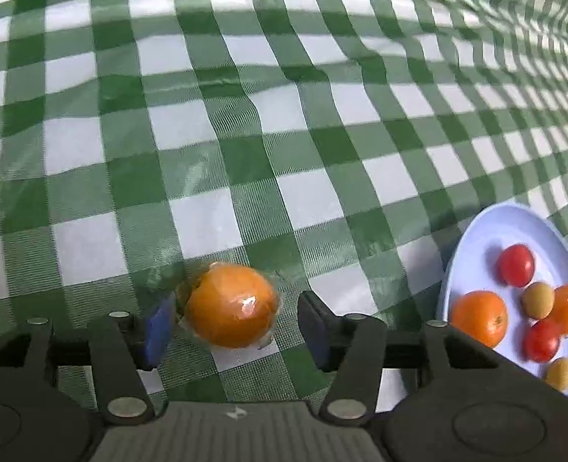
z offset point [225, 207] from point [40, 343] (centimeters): 11.9
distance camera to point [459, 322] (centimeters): 19.5
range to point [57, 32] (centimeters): 18.9
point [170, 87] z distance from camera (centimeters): 20.2
